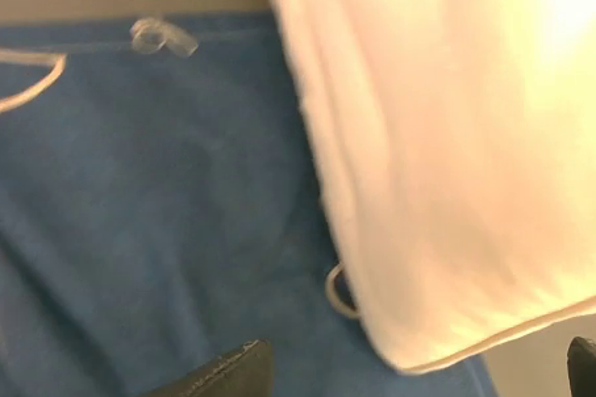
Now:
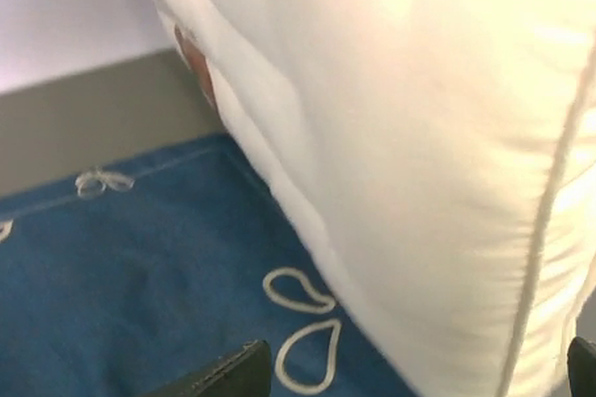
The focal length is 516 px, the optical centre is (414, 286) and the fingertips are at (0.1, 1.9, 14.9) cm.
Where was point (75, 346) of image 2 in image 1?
[148, 227]
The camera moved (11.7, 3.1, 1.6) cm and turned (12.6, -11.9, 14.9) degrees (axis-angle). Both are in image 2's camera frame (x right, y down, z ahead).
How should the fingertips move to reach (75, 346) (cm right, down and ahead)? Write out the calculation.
Match in image 1: (148, 227)
Lens distortion: small
Without the rotation = (148, 227) rotated by (-12.6, 11.9, -14.9) degrees = (278, 393)
Shift in x = 278 - 75 = 203 px
Pixels from centre = 278 - 414 = -136 px
Depth = (focal length * move right - pixels from centre * move ahead) / shift = (516 * 11.7 - (-136) * 1.6) / 203 = (6037.2 - (-217.6)) / 203 = 6254.8 / 203 = 30.8 cm
Right of the camera: about -20.5 cm
Down from the camera: about 3.6 cm
Offset = (right, down, depth) - fingertips = (-20.5, 3.6, 30.8) - (0.1, 1.9, 14.9) = (-20.6, 1.7, 15.9) cm
Between the fingers? no
